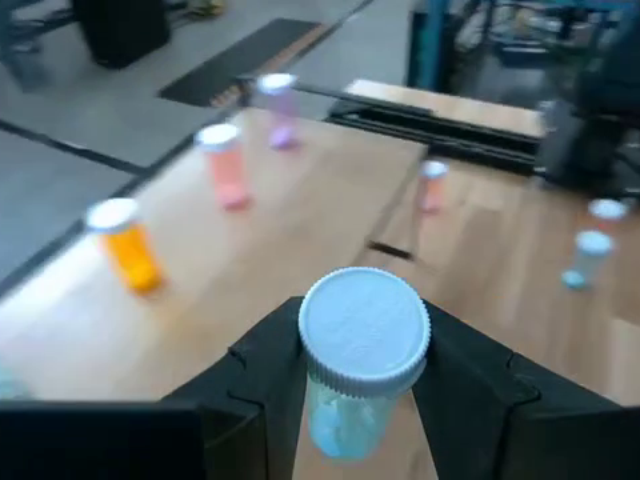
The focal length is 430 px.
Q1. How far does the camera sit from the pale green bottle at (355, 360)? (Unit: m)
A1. 0.081 metres

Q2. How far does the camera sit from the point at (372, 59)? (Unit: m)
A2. 2.870 metres

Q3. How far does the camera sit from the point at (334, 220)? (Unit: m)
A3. 0.325 metres

